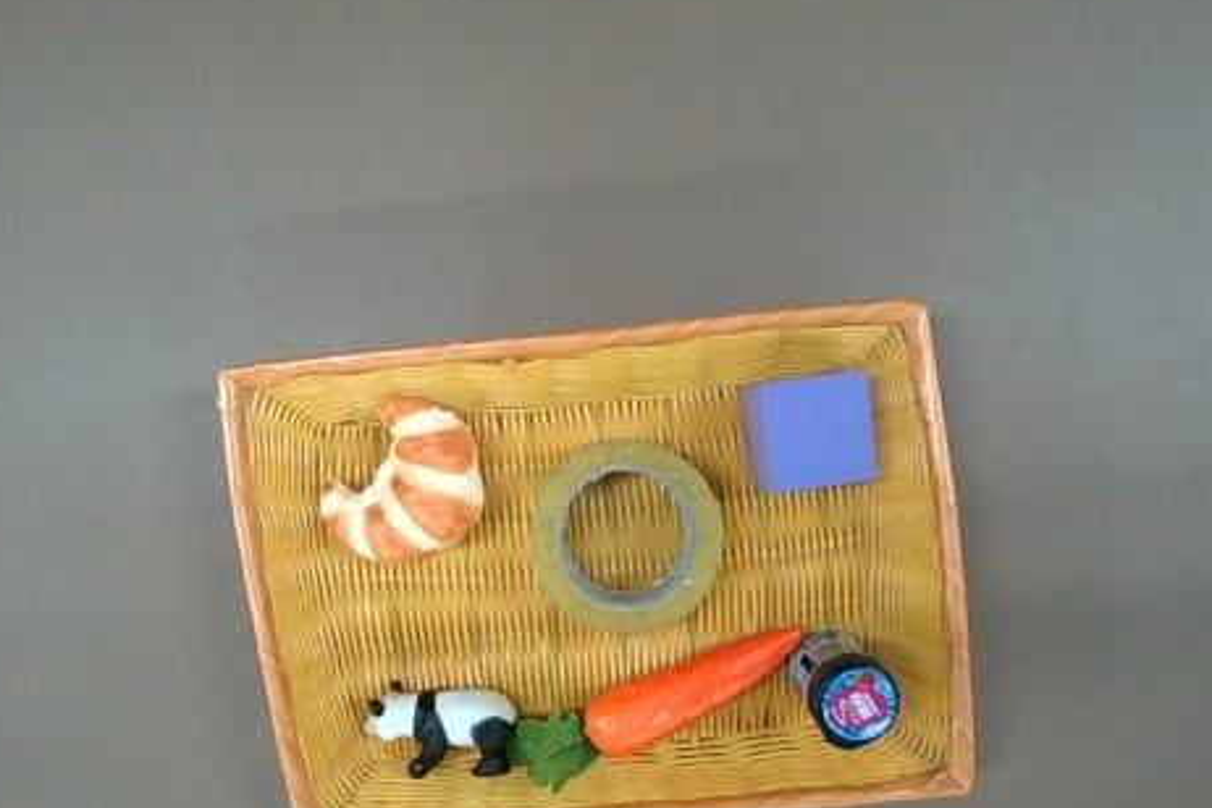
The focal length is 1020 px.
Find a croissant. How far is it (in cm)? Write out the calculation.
Position in the image: (423, 499)
Edge pixels: (363, 557), (457, 418)
Size in pixels = √((457 − 363)² + (557 − 418)²) = 168 px
True size ≈ 9.8 cm
Distance = focal length × true size / size in pixels = 1020 × 9.8 / 168 = 59.5 cm
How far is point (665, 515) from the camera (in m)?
0.63
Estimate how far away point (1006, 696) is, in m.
0.65
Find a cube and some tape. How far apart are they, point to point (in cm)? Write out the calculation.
Cube: pixel (809, 428), depth ≈ 56.0 cm
Tape: pixel (662, 604), depth ≈ 58.4 cm
Offset in the image plane ≈ 12.6 cm
Depth offset = 58.4 − 56.0 = 2.4 cm
Total distance = √(offset in the image plane² + depth offset²) = √(12.6² + 2.4²) = 12.8 cm
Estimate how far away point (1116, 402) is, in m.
0.63
